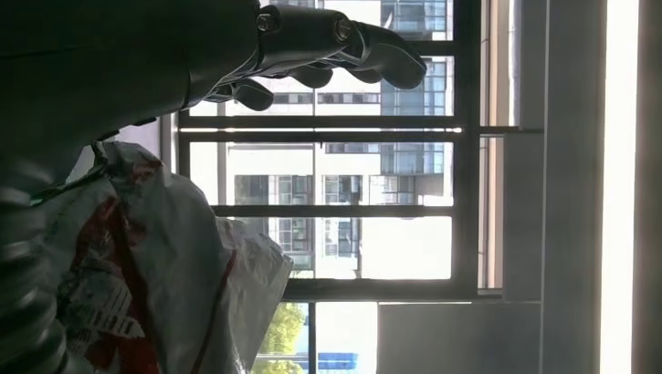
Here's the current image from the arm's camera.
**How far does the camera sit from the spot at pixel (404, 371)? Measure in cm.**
About 301.1 centimeters.

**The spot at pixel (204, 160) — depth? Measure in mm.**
It's about 3316 millimeters away.

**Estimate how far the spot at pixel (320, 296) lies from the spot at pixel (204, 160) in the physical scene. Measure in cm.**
~150.1 centimeters

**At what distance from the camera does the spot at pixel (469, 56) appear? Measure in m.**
The camera is 3.101 meters from the spot at pixel (469, 56).

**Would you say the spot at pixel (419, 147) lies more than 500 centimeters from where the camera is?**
no

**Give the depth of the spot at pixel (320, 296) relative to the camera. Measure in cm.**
That's 320.5 centimeters.

